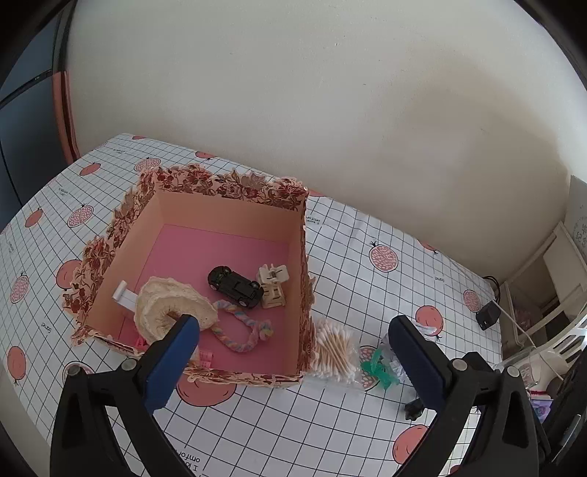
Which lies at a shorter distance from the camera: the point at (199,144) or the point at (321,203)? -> the point at (321,203)
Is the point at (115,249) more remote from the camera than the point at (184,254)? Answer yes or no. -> no
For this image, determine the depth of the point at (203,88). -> approx. 0.450 m
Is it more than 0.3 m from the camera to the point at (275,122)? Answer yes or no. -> yes
